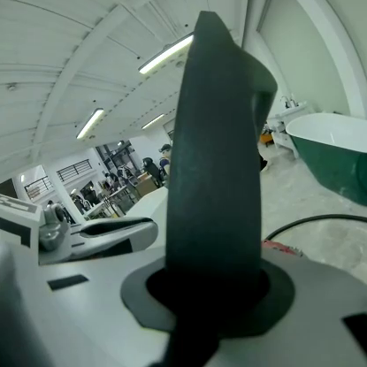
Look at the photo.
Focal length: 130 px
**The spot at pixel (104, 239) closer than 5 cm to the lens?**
Nope

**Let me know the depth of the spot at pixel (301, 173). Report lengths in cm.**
130.1 cm

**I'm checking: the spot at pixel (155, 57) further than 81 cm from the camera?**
Yep

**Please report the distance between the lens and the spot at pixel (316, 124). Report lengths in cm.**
98.7 cm

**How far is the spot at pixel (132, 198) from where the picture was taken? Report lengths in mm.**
5380 mm

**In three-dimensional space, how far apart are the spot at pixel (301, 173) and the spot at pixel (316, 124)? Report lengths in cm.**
65.5 cm

